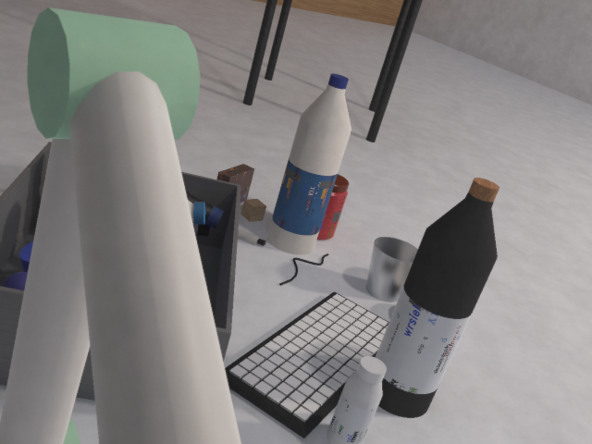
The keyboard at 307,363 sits 33 inches from the camera.
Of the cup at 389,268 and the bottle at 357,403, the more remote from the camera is the cup.
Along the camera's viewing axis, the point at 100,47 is 12 inches out.
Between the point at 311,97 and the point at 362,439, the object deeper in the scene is the point at 311,97.
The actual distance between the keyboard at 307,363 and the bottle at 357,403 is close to 6 inches.
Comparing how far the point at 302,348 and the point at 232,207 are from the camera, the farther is the point at 232,207.
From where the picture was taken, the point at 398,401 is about 32 inches away.
